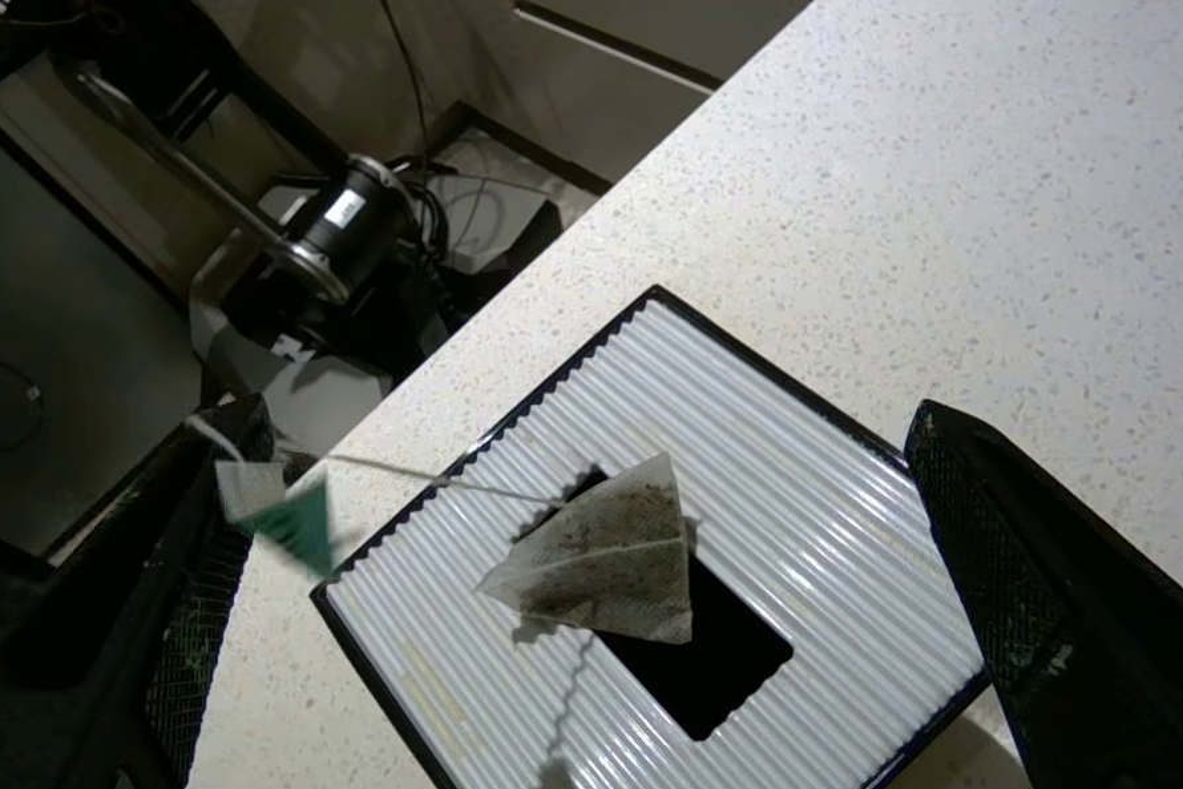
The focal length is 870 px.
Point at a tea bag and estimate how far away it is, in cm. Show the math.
Position in the image: (613, 556)
Opposite edges: (511, 545), (692, 548)
Apparent span = √((692 − 511)² + (548 − 545)²) = 181 px
Physical span ≈ 4.4 cm
Depth = focal length × physical span ÷ apparent span = 870 × 4.4 ÷ 181 = 21.1 cm
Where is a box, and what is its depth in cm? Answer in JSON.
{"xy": [826, 536], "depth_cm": 19.9}
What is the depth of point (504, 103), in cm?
161.0
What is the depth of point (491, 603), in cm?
21.8
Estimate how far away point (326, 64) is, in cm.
153.0
